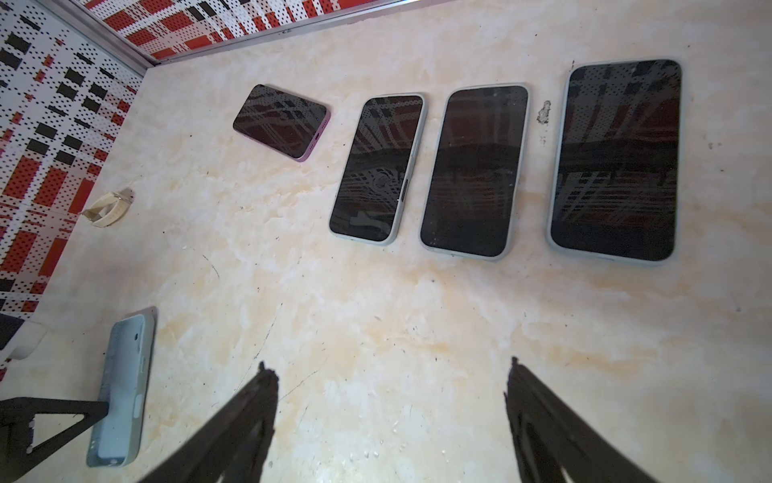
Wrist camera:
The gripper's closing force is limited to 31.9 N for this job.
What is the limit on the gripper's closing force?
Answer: The closing force is limited to 31.9 N.
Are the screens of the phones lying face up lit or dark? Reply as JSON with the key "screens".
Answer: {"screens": "dark"}
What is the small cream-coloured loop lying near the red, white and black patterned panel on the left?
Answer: It looks like a small roll or ring of cream-coloured tape.
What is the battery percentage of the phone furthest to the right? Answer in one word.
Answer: Unknown
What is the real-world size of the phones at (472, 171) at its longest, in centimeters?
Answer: 14.7 centimeters
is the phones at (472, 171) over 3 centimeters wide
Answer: yep
